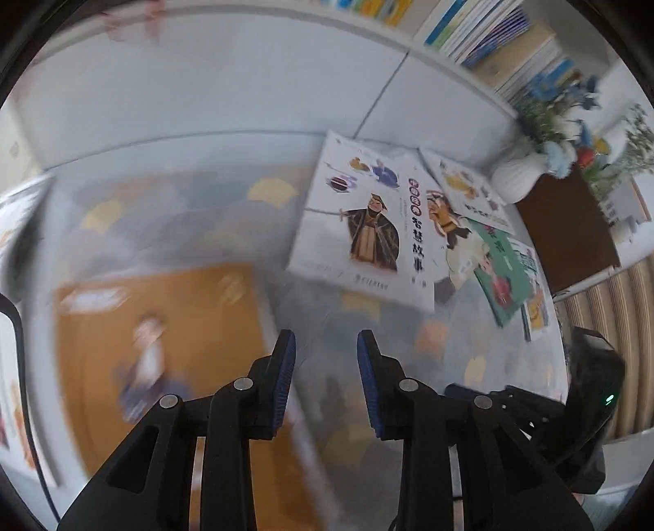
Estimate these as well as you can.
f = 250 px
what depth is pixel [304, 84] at 23.0 centimetres
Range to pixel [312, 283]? 22.1 centimetres
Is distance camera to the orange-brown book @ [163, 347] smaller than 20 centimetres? Yes
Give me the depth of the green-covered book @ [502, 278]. 32.9 centimetres
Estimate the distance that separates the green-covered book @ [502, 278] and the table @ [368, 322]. 27.0 centimetres
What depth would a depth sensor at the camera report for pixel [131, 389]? 11.2 centimetres
